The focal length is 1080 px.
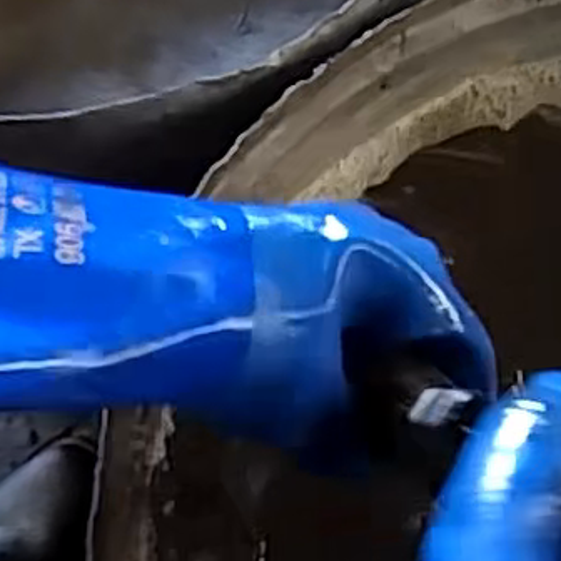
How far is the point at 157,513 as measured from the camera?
524 mm

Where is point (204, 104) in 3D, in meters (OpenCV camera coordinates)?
(-0.038, -0.089, 0.545)

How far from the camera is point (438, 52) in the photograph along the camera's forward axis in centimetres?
58.6

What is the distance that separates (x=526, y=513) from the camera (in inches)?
11.07

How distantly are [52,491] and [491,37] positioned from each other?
1.480 feet

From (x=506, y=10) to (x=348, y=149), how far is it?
117 mm

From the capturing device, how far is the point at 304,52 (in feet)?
1.768

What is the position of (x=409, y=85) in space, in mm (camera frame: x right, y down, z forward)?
(73, -111, 607)

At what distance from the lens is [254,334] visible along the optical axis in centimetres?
37.1

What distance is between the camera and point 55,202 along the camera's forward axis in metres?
0.372

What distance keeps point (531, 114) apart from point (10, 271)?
0.346 meters

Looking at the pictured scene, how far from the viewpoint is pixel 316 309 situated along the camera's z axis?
37.8 cm

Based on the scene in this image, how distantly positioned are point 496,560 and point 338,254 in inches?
5.34

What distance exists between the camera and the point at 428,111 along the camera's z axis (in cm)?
61.0

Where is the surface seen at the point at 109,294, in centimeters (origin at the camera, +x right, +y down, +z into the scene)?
(-5.3, 0.4, 35.6)

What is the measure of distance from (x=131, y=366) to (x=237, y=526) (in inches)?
7.02

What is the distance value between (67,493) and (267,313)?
0.476 meters

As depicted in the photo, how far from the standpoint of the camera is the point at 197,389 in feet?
1.215
